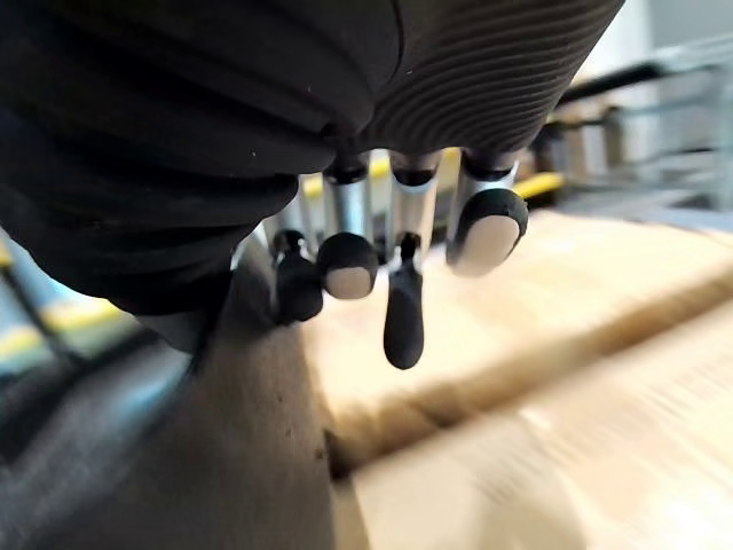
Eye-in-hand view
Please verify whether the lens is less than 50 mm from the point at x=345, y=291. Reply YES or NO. NO.
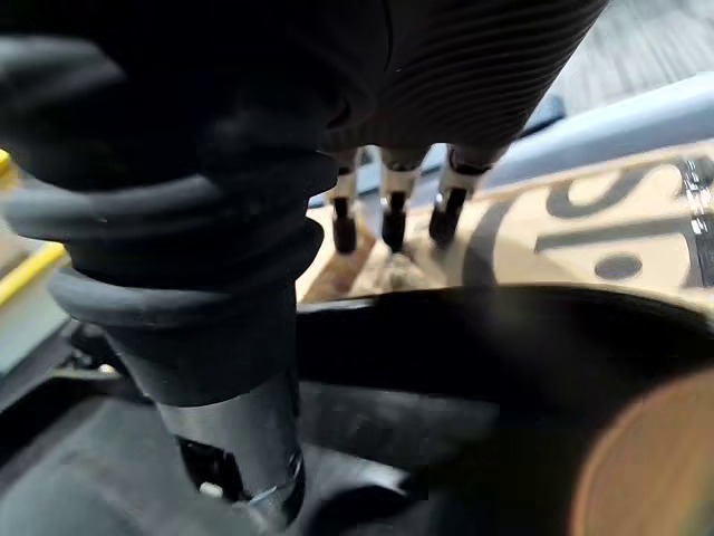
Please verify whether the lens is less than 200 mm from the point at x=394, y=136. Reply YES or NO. YES.
